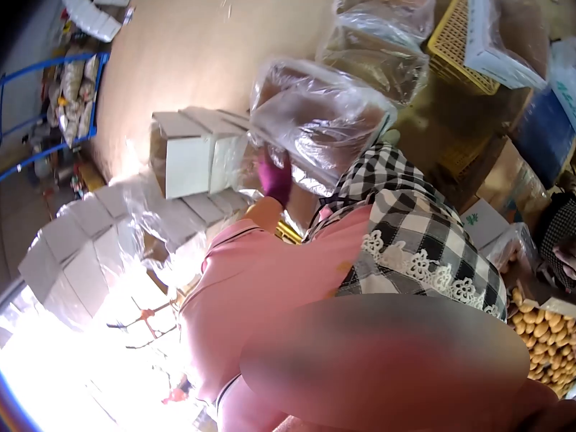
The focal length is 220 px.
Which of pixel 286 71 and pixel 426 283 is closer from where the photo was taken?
pixel 426 283

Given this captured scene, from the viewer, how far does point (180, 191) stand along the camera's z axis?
79.9cm

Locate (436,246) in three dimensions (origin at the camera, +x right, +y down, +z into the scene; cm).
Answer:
(13.8, 2.9, 17.3)

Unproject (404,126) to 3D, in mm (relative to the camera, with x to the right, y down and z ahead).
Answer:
(627, -494, 1024)

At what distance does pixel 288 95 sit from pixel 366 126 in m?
0.263

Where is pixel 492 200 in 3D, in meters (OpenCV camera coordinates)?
(0.773, -0.063, 0.582)

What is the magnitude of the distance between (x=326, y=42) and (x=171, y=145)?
725 millimetres

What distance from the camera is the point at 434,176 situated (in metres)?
0.870

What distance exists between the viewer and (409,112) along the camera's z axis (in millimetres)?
970

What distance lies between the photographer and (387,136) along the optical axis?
101.6 centimetres

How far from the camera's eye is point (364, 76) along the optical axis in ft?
2.341

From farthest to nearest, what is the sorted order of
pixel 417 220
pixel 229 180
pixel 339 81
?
pixel 229 180, pixel 339 81, pixel 417 220

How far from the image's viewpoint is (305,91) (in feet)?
1.866

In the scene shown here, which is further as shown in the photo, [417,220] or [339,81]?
[339,81]

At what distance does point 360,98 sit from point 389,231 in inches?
16.72

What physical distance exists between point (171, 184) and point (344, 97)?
2.149 ft

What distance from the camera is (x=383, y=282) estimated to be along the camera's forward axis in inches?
6.10

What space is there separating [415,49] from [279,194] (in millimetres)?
826

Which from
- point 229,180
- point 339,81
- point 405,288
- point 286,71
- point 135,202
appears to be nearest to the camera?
point 405,288

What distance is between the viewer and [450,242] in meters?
0.176

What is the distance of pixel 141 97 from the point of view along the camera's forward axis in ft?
4.324

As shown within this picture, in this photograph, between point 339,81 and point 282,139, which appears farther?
point 282,139

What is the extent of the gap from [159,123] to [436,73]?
51.88 inches
